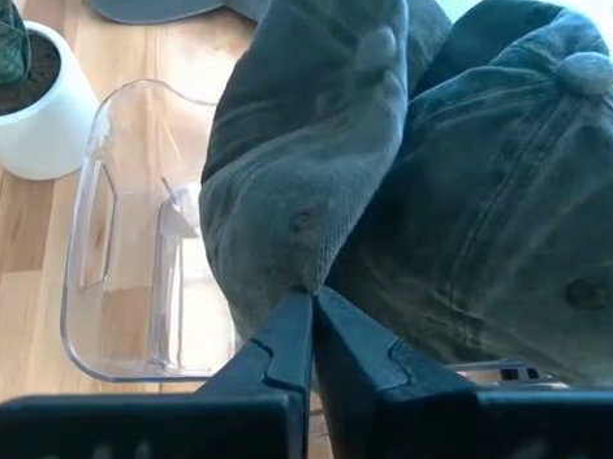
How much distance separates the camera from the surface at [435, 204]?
0.160 m.
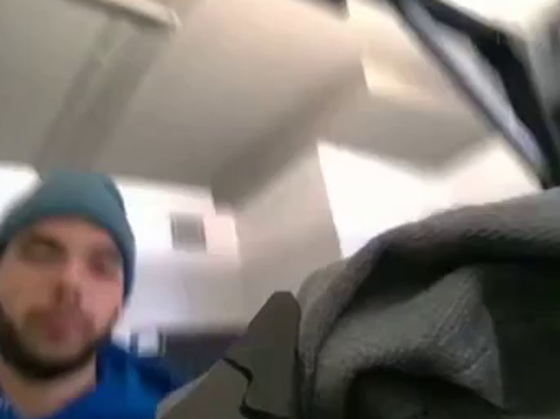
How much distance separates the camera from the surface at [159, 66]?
3.104 m.
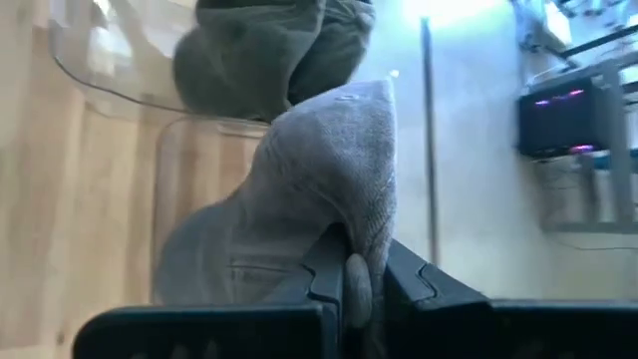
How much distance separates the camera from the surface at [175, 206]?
0.355 m.
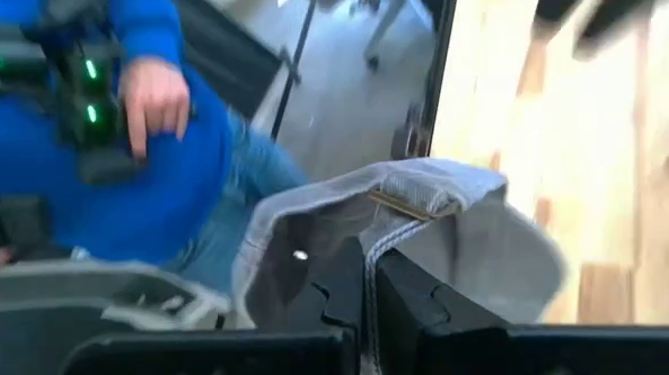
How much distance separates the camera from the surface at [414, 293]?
0.070 m.
